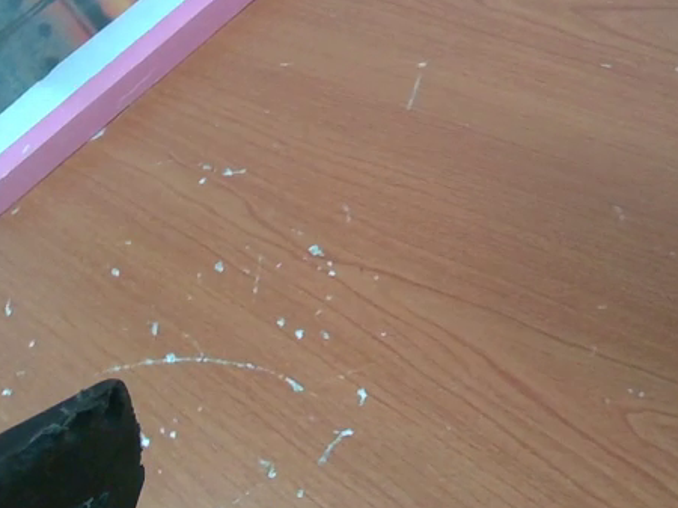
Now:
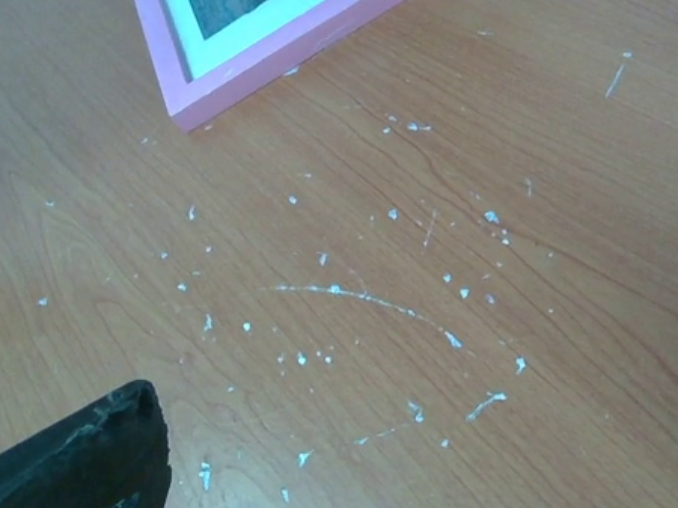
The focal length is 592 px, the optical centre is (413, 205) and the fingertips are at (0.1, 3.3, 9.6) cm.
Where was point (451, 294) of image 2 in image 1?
[286, 338]
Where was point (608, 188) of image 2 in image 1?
[421, 200]
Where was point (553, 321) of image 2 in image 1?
[387, 344]
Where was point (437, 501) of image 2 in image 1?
out of view
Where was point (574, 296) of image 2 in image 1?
[403, 314]
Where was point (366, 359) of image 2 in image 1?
[212, 425]
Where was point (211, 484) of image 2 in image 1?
out of view
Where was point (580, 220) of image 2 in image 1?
[399, 237]
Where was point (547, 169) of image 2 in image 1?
[362, 192]
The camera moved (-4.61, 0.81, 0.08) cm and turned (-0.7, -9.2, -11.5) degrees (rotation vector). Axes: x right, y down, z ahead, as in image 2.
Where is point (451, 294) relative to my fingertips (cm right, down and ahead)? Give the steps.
Match in image 1: (286, 338)
Lens distortion: small
Without the rotation = (286, 338) rotated by (0.7, 9.2, 11.5) degrees = (360, 309)
Parallax in x = 360 − 451 = -91 px
Pixels from centre = 360 − 413 = -53 px
Depth = (focal length × move right − pixels from centre × move ahead) / parallax = (592 × (-4.61) − (-53) × 0.08) / (-91) = (-2729.12 − (-4.24)) / (-91) = -2724.88 / (-91) = 29.9 cm
Right of the camera = (x − centre x) × depth / focal length = (451 − 413) × 29.9 / 592 = 1.9 cm
Down from the camera = (y − centre y) × depth / focal length = (294 − 205) × 29.9 / 592 = 4.5 cm
Offset = (right, down, depth) − fingertips = (1.9, 4.5, 29.9) − (0.1, 3.3, 9.6) = (1.8, 1.2, 20.3) cm
Would the fingertips close on that exact spot? no
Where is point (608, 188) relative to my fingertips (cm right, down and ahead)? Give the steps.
Match in image 1: (421, 200)
Lens distortion: small
Without the rotation = (421, 200) rotated by (0.7, 9.2, 11.5) degrees = (518, 204)
Parallax in x = 518 − 608 = -90 px
Pixels from centre = 518 − 413 = 105 px
Depth = (focal length × move right − pixels from centre × move ahead) / parallax = (592 × (-4.61) − 105 × 0.08) / (-90) = (-2729.12 − 8.4) / (-90) = -2737.52 / (-90) = 30.4 cm
Right of the camera = (x − centre x) × depth / focal length = (608 − 413) × 30.4 / 592 = 10.0 cm
Down from the camera = (y − centre y) × depth / focal length = (188 − 205) × 30.4 / 592 = -0.9 cm
Offset = (right, down, depth) − fingertips = (10.0, -0.9, 30.4) − (0.1, 3.3, 9.6) = (9.9, -4.2, 20.8) cm
Would the fingertips close on that exact spot? no
